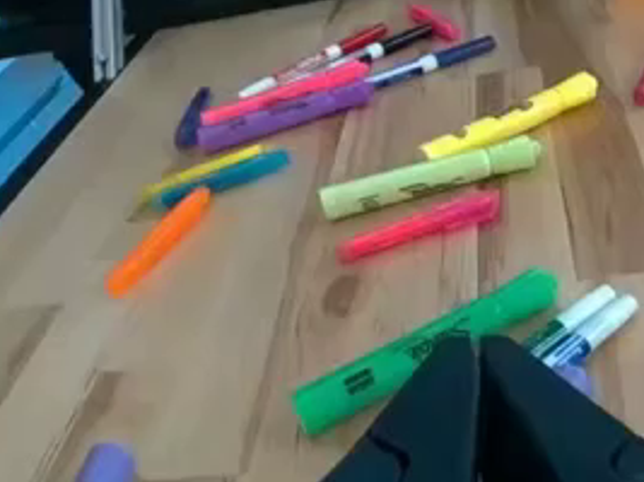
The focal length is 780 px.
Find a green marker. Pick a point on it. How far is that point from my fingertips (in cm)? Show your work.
Where the fingertips would meet: pixel (484, 365), depth ≈ 10.9 cm
Green marker: pixel (331, 398), depth ≈ 29.8 cm
Ahead = object depth − fingertip depth = 29.8 − 10.9 = 18.9 cm
Right of the fingertips ≈ -4.0 cm
Down from the fingertips ≈ 4.5 cm
Distance = √(ahead² + right² + down²) = √(18.9² + (-4.0)² + 4.5²) = 19.8 cm
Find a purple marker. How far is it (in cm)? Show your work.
Pixel: (326, 102)
Edge pixels: (198, 143), (371, 89)
Size in pixels = √((371 − 198)² + (143 − 89)²) = 181 px
True size ≈ 12.0 cm
Depth = focal length × true size / size in pixels = 780 × 12.0 / 181 = 51.7 cm
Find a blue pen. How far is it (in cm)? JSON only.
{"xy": [266, 162], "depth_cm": 47.7}
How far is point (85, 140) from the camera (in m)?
0.58
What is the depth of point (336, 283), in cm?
37.7
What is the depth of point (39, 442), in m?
0.33
